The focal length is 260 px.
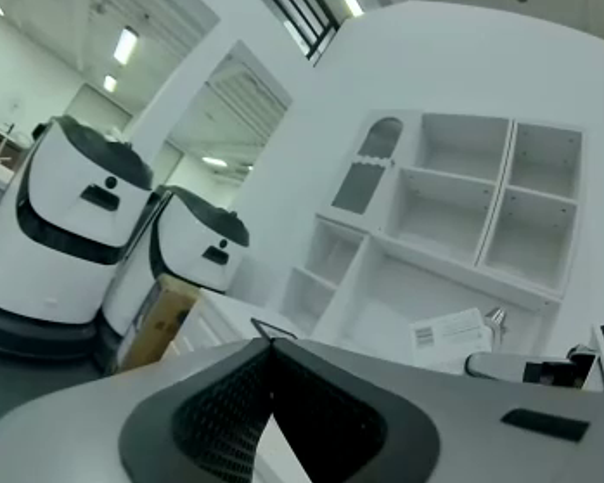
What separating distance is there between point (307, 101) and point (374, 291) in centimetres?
169.3

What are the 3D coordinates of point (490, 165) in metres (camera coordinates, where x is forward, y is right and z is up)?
(1.036, 0.860, 0.318)

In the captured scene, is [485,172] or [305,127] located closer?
[485,172]

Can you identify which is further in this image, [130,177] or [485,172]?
[485,172]

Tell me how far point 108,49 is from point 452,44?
15.201 feet

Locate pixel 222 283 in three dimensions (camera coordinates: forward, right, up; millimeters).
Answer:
(1421, -441, -240)

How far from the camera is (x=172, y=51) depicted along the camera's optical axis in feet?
7.926

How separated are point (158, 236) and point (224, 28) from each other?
1627 millimetres

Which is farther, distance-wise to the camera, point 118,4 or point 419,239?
point 118,4

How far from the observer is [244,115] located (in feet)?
10.812

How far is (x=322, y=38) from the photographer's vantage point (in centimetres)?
231.3

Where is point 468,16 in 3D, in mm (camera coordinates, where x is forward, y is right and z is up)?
(1356, 1280, 1575)

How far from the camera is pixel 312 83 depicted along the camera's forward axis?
2.112 m

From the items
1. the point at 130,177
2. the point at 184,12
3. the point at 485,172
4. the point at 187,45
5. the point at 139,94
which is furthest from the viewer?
the point at 139,94

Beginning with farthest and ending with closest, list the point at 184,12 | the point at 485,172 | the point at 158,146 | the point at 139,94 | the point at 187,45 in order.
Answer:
the point at 139,94 > the point at 187,45 > the point at 184,12 > the point at 158,146 > the point at 485,172

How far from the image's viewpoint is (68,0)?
5.687 ft

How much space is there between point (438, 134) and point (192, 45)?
8.783ft

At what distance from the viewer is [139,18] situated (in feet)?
6.377

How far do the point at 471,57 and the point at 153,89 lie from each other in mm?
4620

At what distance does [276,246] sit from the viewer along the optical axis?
163.5cm

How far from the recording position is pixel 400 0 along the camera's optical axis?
2.782m

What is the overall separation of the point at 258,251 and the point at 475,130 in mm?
1378

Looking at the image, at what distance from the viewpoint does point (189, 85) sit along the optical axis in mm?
1560
